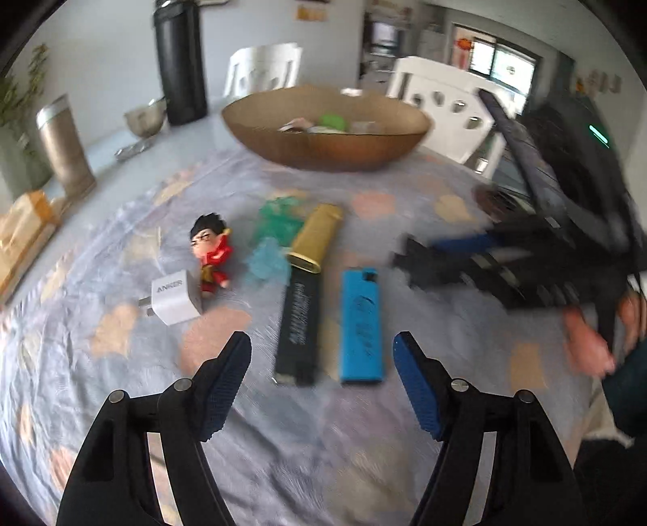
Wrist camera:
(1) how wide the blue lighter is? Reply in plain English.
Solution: Somewhere near 2.4 centimetres.
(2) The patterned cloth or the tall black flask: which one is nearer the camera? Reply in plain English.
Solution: That would be the patterned cloth.
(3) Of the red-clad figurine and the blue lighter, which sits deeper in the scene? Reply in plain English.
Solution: The red-clad figurine is farther.
